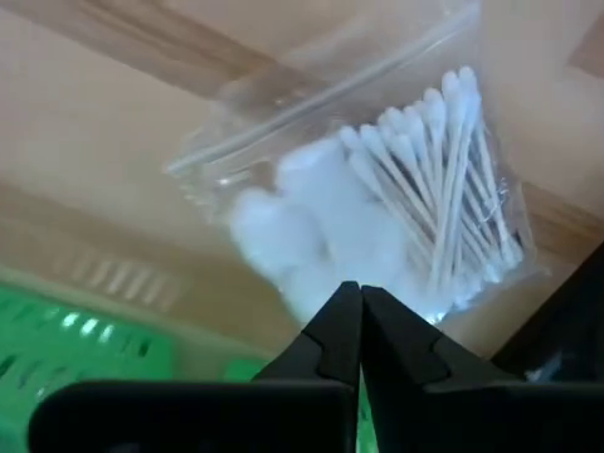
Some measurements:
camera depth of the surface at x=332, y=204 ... 13.4 centimetres
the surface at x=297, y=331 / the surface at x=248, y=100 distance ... 9.7 centimetres
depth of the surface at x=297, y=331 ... 17.4 centimetres
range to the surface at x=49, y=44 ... 11.9 centimetres
